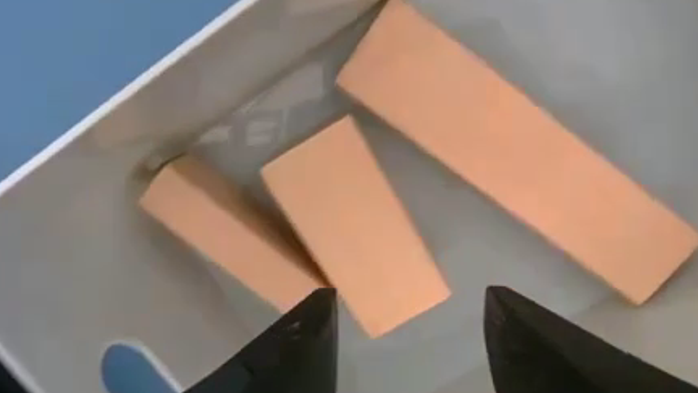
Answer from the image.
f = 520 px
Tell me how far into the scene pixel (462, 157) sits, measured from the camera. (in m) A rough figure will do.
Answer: around 0.15 meters
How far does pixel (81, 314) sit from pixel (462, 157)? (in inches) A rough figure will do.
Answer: around 4 inches
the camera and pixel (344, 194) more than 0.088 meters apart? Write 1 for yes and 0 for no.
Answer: 1
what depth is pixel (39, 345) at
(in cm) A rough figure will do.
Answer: around 10 centimeters
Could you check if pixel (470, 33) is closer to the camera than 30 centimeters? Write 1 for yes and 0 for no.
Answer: 1
